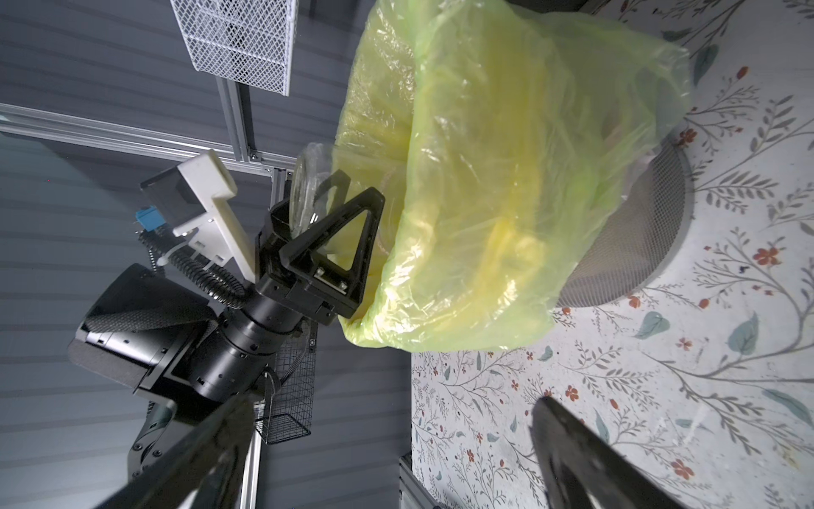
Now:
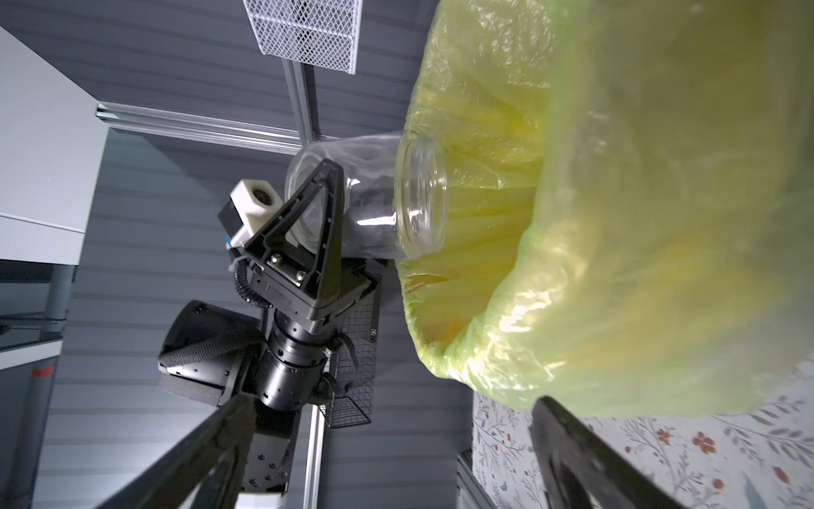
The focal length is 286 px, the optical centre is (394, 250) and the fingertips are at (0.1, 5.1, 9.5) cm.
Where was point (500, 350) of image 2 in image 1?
[393, 302]
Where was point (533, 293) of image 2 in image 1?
[406, 251]
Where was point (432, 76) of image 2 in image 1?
[356, 104]
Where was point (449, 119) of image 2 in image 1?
[371, 140]
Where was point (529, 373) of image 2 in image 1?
[413, 316]
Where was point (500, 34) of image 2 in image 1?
[404, 77]
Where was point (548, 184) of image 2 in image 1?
[409, 179]
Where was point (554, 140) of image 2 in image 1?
[411, 153]
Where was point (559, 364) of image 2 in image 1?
[430, 304]
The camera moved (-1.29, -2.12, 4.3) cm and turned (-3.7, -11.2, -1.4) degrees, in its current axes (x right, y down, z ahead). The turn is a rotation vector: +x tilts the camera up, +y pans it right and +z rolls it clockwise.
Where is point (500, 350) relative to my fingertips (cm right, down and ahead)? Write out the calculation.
In image 1: (393, 302)
Lens distortion: small
Corrected for the turn = (393, 302) rotated by (3.7, 11.2, 1.4) degrees = (448, 284)
Parallax in y = 284 - 350 = -66 px
Pixels from centre = 284 - 250 = 34 px
Depth = (focal length * move down - pixels from centre * move ahead) / parallax = (286 * (-2.12) - 34 * 4.3) / (-66) = (-606.32 - 146.2) / (-66) = -752.52 / (-66) = 11.4 cm
Right of the camera ~ 4.2 cm
Down from the camera ~ 3.7 cm
Offset = (right, down, depth) - fingertips = (4.2, 3.7, 11.4) - (0.1, 5.1, 9.5) = (4.1, -1.4, 1.9) cm
Would closing now pinch that exact spot? no
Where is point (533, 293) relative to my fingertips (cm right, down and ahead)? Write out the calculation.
In image 1: (406, 251)
Lens distortion: small
Corrected for the turn = (406, 251) rotated by (3.7, 11.2, 1.4) degrees = (463, 233)
Parallax in x = 463 - 533 = -70 px
Pixels from centre = 463 - 394 = 69 px
Depth = (focal length * move right - pixels from centre * move ahead) / parallax = (286 * (-1.29) - 69 * 4.3) / (-70) = (-368.94 - 296.7) / (-70) = -665.64 / (-70) = 9.5 cm
Right of the camera = (x - centre x) * depth / focal length = (533 - 394) * 9.5 / 286 = 4.6 cm
Down from the camera = (y - centre y) * depth / focal length = (293 - 250) * 9.5 / 286 = 1.4 cm
Offset = (right, down, depth) - fingertips = (4.6, 1.4, 9.5) - (0.1, 5.1, 9.5) = (4.5, -3.7, 0.0) cm
Would closing now pinch that exact spot? no
